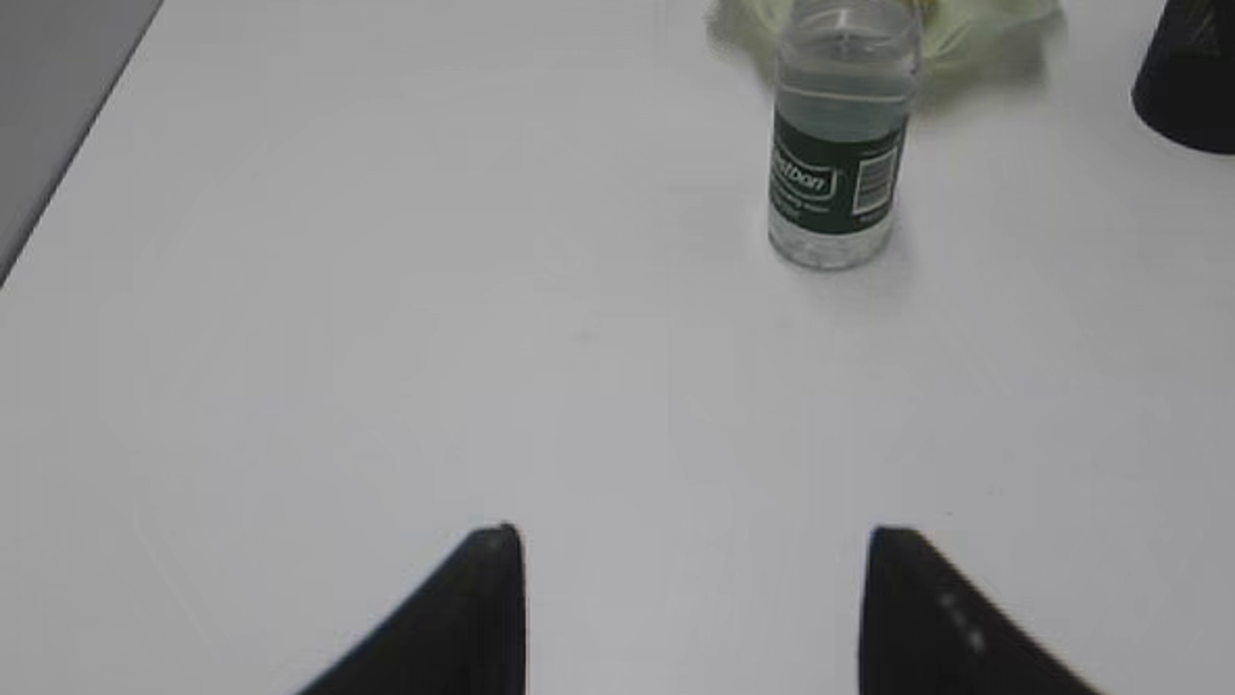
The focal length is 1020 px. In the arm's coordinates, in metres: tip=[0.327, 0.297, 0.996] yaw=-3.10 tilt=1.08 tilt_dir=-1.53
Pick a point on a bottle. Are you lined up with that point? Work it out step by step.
Bottle: at (850, 44)
Spot straight below the gripper: below the picture
Offset right in the picture ~ 0.065 m
Offset up in the picture ~ 0.295 m
Picture right, in the arm's axes = (cos(yaw), sin(yaw)) = (cos(-3.10), sin(-3.10)) = (-0.999, -0.042)
Picture up, in the arm's axes = (-sin(yaw), cos(yaw)) = (0.042, -0.999)
Move = offset right * picture right + offset up * picture up = 0.065 * (-0.999, -0.042) + 0.295 * (0.042, -0.999) = (-0.053, -0.297) m
Goal = tip + move = (0.327, 0.297) + (-0.053, -0.297) = (0.274, 0.000) m
Length of the move = sqrt((-0.053)**2 + (-0.297)**2) = 0.302 m
Lined up (within 0.02 m)? 0.302 >= 0.02, so no
